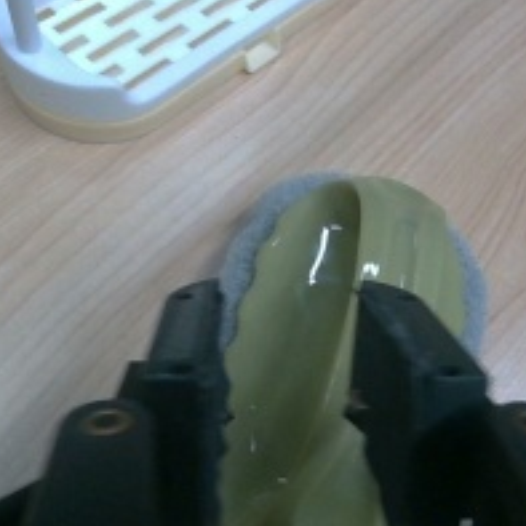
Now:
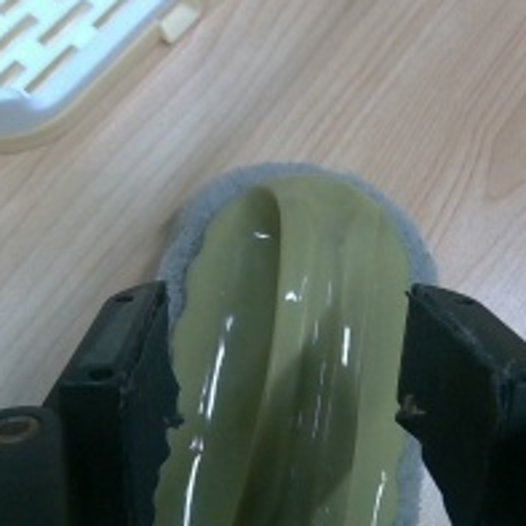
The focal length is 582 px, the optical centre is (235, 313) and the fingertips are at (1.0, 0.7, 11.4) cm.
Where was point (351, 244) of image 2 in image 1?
[422, 243]
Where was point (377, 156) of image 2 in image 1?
[430, 190]
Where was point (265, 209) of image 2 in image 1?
[341, 202]
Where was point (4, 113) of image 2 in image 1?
[104, 100]
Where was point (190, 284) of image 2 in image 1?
[262, 259]
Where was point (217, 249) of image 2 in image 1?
[288, 238]
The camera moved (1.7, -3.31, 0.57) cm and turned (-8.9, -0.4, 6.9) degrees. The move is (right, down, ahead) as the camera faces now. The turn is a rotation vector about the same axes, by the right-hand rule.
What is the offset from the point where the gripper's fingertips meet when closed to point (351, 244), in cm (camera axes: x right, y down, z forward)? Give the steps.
Match in image 1: (422, 243)
Lens distortion: small
Corrected for the turn = (422, 243) rotated by (8.9, 0.4, -6.9) degrees = (417, 125)
Disparity in y = 125 - 244 = -119 px
Pixels from centre = 125 - 313 = -188 px
Depth = (focal length × move down - pixels from centre × move ahead) / disparity = (582 × (-3.31) - (-188) × 0.57) / (-119) = (-1926.42 - (-107.16)) / (-119) = -1819.26 / (-119) = 15.3 cm
Right of the camera = (x - centre x) × depth / focal length = (351 - 235) × 15.3 / 582 = 3.0 cm
Down from the camera = (y - centre y) × depth / focal length = (244 - 313) × 15.3 / 582 = -1.8 cm
Offset = (right, down, depth) - fingertips = (3.0, -1.8, 15.3) - (1.0, 0.7, 11.4) = (2.0, -2.5, 3.9) cm
Between the fingers? no
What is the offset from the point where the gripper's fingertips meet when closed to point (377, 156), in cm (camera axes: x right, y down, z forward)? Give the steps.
Match in image 1: (430, 190)
Lens distortion: small
Corrected for the turn = (430, 190) rotated by (8.9, 0.4, -6.9) degrees = (422, 67)
Disparity in y = 67 - 156 = -89 px
Pixels from centre = 67 - 313 = -246 px
Depth = (focal length × move down - pixels from centre × move ahead) / disparity = (582 × (-3.31) - (-246) × 0.57) / (-89) = (-1926.42 - (-140.22)) / (-89) = -1786.2 / (-89) = 20.1 cm
Right of the camera = (x - centre x) × depth / focal length = (377 - 235) × 20.1 / 582 = 4.9 cm
Down from the camera = (y - centre y) × depth / focal length = (156 - 313) × 20.1 / 582 = -5.4 cm
Offset = (right, down, depth) - fingertips = (4.9, -5.4, 20.1) - (1.0, 0.7, 11.4) = (3.9, -6.1, 8.7) cm
Between the fingers? no
